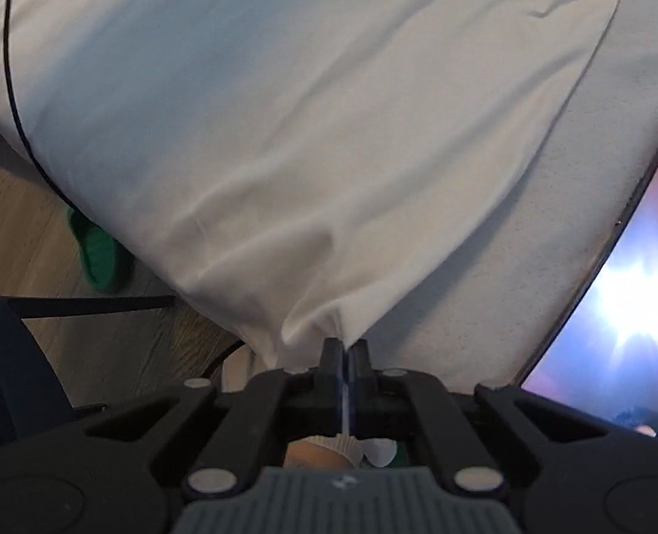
From the camera, how far is the surface at x=592, y=429? A rough figure will do. Write numbers in words.
seven centimetres
Please report the distance between the lens and the surface at x=84, y=258. A rough figure will do. Write numbers in words.
seventy-four centimetres
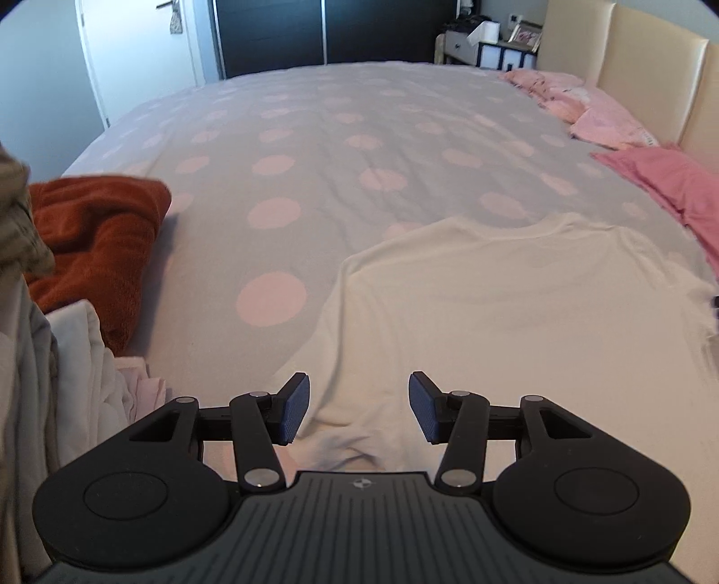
From the camera, how far is the surface at x=480, y=102? A rough figure will do. Write numbers in words.
eighty-three centimetres
Please report the distance between the lens and the surface at x=193, y=161. A rough figure will do. Write numbers in words.
fifty-seven centimetres
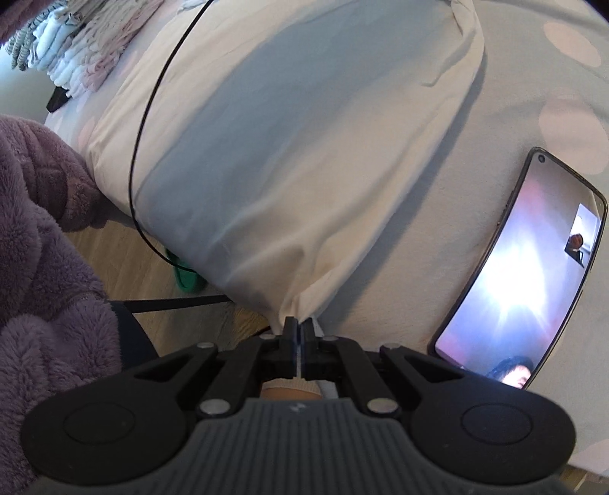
From the camera, how far is the surface at x=353, y=277? A rough figure will do. Write numbers in words.
sixteen centimetres
Please report the distance between the lens and the surface at x=322, y=339. A rough figure will do. Write numbers in words.
ten centimetres
